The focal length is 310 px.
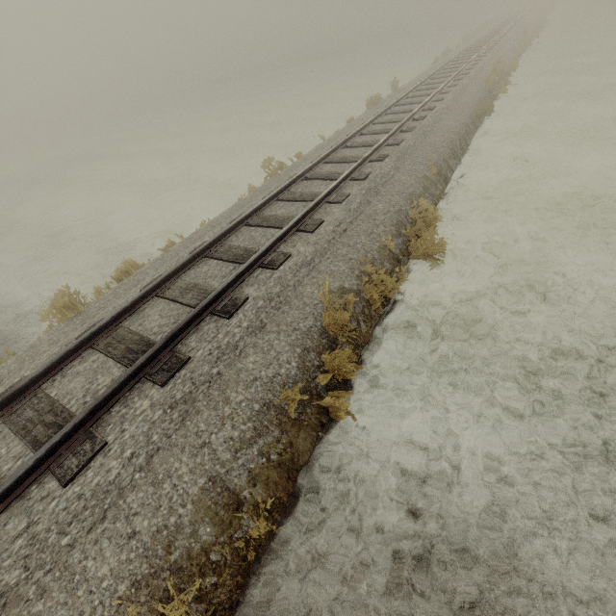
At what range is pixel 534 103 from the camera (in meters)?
14.7

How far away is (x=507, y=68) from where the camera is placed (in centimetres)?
1714

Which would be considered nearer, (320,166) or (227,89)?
(320,166)

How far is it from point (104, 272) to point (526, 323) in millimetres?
10735

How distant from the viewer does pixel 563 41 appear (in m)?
25.0

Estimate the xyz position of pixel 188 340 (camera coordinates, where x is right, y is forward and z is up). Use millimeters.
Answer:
(-1894, 4867, -510)

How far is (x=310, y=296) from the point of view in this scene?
5.31 meters

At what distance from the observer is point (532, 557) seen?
2.92m

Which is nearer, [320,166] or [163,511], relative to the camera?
[163,511]

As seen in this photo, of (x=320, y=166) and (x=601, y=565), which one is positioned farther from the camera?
(x=320, y=166)

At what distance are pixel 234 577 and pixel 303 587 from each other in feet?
2.27

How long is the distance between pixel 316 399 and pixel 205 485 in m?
1.64

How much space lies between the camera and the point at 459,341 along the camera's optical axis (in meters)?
5.06

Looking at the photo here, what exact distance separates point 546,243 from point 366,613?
7344 mm

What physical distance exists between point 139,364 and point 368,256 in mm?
4298

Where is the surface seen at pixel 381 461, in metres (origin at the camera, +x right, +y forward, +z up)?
(0.91, 3.81, -1.90)

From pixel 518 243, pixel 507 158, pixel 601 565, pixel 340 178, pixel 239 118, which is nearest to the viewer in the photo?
pixel 601 565

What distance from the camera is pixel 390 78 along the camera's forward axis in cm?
2936

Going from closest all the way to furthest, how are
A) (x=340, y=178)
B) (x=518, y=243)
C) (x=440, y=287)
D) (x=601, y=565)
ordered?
(x=601, y=565), (x=440, y=287), (x=518, y=243), (x=340, y=178)

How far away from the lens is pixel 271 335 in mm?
4797
